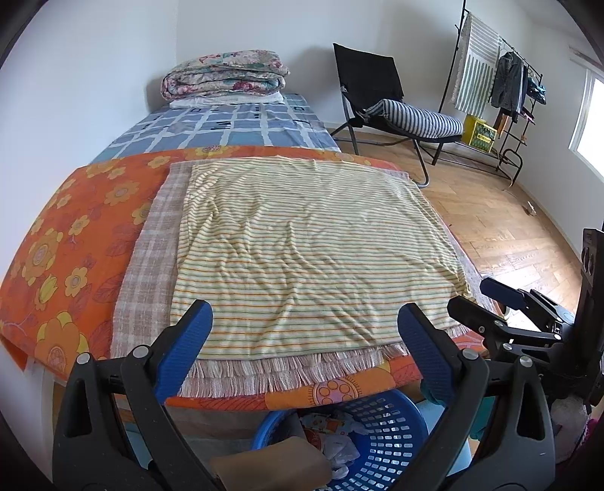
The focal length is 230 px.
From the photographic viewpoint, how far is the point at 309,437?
13.73 inches

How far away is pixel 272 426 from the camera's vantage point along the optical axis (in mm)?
250

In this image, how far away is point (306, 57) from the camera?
1.391 m

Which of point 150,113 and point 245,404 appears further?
point 150,113

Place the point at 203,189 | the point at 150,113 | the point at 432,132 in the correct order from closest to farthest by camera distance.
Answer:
the point at 203,189 → the point at 432,132 → the point at 150,113

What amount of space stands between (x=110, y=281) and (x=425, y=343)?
0.409 meters

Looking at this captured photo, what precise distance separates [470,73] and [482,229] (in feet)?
4.251

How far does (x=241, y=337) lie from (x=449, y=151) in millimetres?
2559

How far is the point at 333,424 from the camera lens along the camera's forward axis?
14.58 inches

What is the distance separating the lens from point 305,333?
10.67 inches

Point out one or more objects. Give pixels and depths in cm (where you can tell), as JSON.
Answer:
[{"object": "folded quilt", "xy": [227, 74], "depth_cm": 100.6}, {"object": "blue basket", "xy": [393, 431]}, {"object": "black chair", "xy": [378, 94]}, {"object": "bed", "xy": [68, 242]}, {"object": "striped cloth", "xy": [302, 242], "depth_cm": 37.5}]

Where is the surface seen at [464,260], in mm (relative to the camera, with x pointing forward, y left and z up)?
(416, -349, -46)

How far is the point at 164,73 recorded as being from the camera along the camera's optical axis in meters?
1.074

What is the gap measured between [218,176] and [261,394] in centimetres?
42.7

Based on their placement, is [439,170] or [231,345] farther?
[439,170]

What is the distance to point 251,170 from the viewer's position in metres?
0.507

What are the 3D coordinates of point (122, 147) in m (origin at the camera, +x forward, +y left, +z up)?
(0.675, 0.730, 0.370)

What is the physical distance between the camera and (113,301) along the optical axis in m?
0.253
